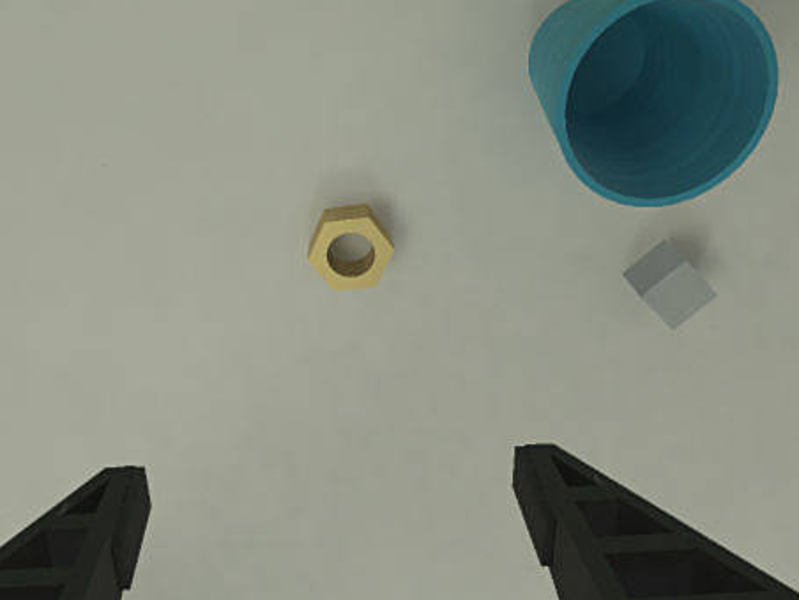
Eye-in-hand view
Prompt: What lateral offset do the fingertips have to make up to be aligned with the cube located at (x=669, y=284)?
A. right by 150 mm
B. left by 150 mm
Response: A.

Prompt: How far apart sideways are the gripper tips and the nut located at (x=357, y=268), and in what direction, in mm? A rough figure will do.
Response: Right by 19 mm.

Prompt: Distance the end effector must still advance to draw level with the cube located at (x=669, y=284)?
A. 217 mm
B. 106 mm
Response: A.

